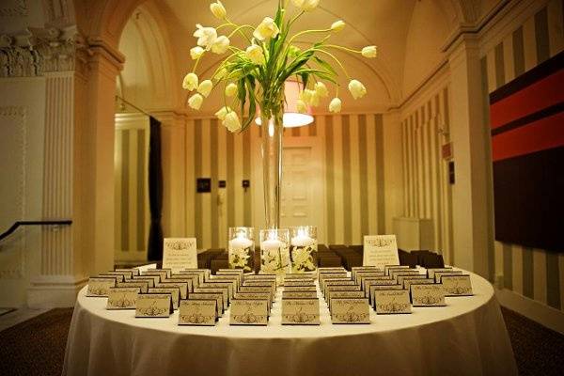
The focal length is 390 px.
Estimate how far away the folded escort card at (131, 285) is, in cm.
126.4
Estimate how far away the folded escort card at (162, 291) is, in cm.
116.9
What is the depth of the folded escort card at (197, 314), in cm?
101.8
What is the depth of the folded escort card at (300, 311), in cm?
101.8
